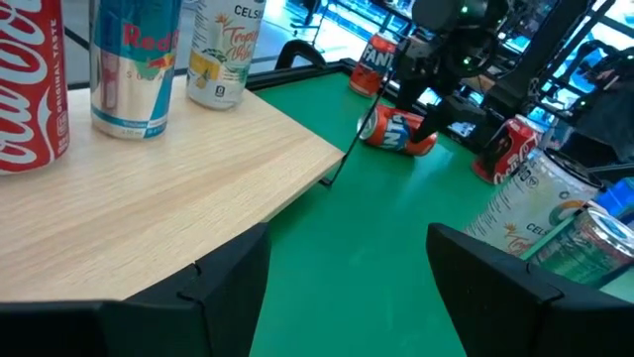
* **the pale can seen at (228, 21) above/below tool axis (wrist cam) (centimetres; use signs: + is down):** -9.1
* **the pale can seen at (228, 21) L-R distance from jaws (centimetres; count right as positive):** -8.8
* **the pale can seen at (228, 21) forward distance from tips along the gripper's pointing direction (centimetres):** 20.0
